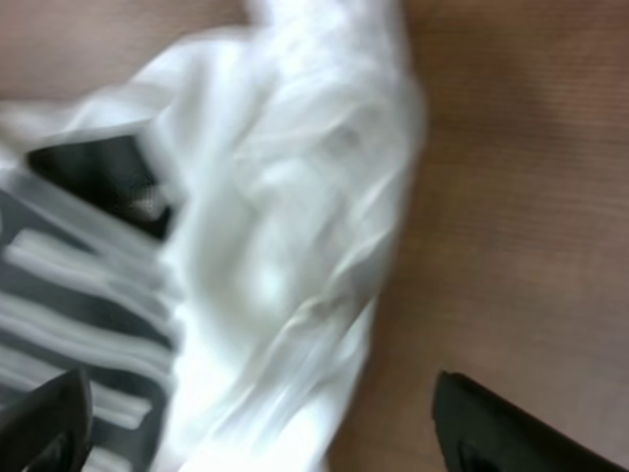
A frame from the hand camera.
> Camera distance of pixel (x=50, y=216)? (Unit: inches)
Pixel (x=50, y=216) sits 5.9 inches from the camera.
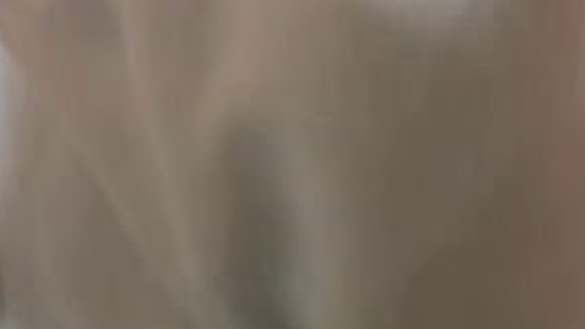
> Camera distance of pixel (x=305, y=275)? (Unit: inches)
Pixel (x=305, y=275) sits 3.3 inches from the camera.
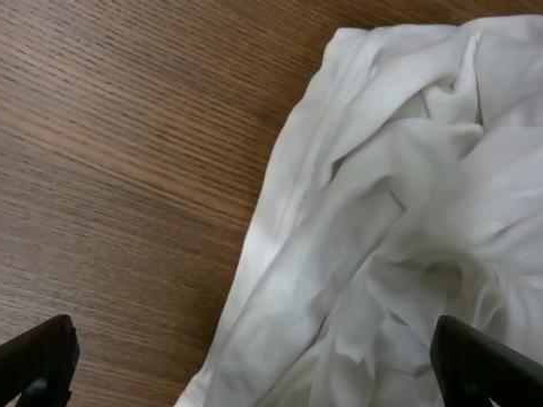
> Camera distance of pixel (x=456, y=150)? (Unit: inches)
Pixel (x=456, y=150) sits 6.4 inches from the camera.
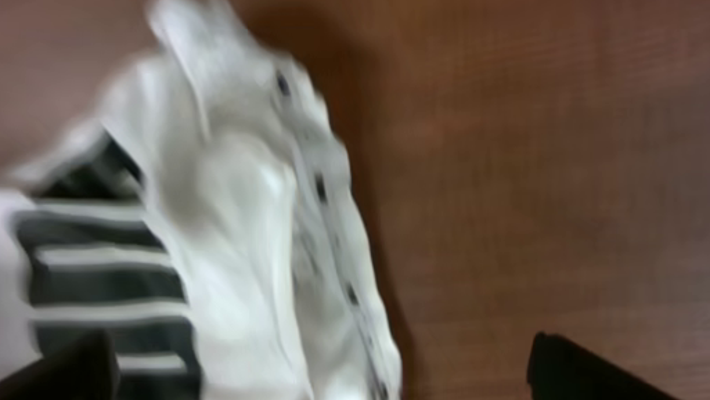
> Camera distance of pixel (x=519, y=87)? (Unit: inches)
Pixel (x=519, y=87) sits 8.0 inches from the camera.
